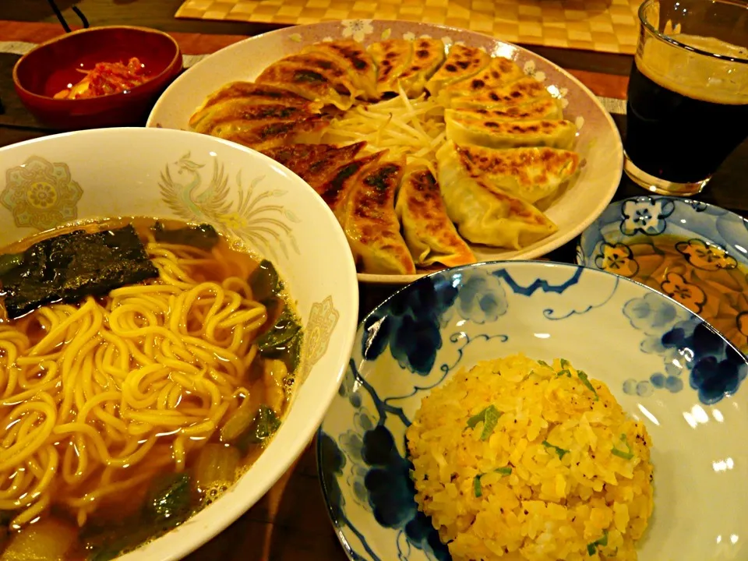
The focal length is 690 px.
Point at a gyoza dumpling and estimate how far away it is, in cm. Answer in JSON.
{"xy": [512, 168], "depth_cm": 41.5}
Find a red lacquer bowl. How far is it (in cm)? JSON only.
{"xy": [85, 55], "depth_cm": 48.4}
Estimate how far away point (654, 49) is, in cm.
40.3
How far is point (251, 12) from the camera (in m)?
0.588
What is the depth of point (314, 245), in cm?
29.5
